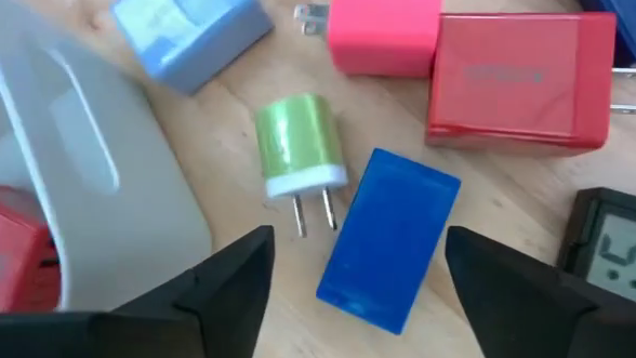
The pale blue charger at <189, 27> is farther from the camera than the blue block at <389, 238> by 0.021m.
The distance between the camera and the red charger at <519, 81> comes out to 0.109m.
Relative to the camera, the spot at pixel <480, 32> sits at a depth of 0.113m.
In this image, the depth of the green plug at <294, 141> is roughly 0.124m.
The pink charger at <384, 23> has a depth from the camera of 0.118m.
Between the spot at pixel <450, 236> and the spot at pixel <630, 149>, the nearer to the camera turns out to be the spot at pixel <450, 236>.
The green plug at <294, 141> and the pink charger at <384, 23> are 0.050m apart.
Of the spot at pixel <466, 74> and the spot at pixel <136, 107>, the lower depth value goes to the spot at pixel <466, 74>.
